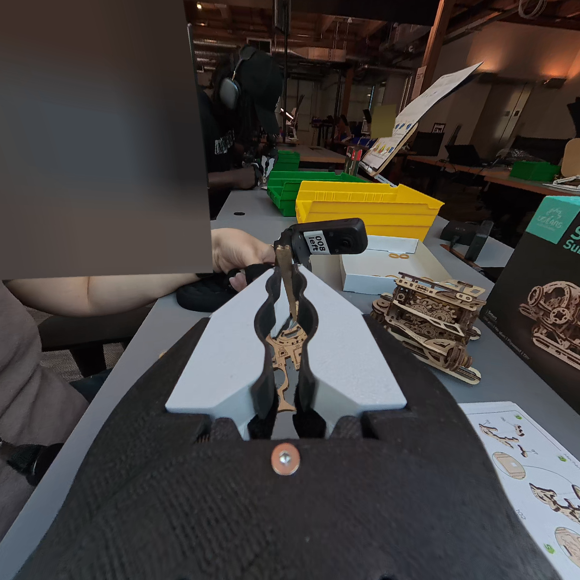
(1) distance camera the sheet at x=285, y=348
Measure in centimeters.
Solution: It's about 21.8 centimeters away.
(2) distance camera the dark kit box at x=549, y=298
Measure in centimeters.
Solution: It's about 26.2 centimeters away.
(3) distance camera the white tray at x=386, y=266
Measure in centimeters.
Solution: It's about 48.2 centimeters away.
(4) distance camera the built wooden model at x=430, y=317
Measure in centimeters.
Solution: It's about 26.6 centimeters away.
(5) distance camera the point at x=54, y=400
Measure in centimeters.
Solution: It's about 26.4 centimeters away.
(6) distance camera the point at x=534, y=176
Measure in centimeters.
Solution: It's about 171.7 centimeters away.
